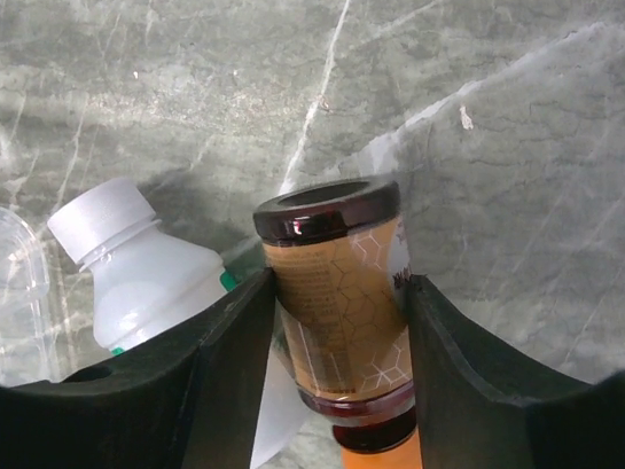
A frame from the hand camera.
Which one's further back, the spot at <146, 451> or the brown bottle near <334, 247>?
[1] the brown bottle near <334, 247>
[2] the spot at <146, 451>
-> [1] the brown bottle near <334, 247>
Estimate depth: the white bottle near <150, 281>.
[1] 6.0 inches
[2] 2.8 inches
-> [1] 6.0 inches
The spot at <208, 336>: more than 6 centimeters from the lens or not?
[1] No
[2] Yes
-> [2] Yes
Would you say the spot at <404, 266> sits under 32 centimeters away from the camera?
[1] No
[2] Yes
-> [2] Yes
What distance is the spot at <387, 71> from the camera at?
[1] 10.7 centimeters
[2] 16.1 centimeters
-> [2] 16.1 centimeters
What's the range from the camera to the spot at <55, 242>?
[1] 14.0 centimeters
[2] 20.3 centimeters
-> [2] 20.3 centimeters
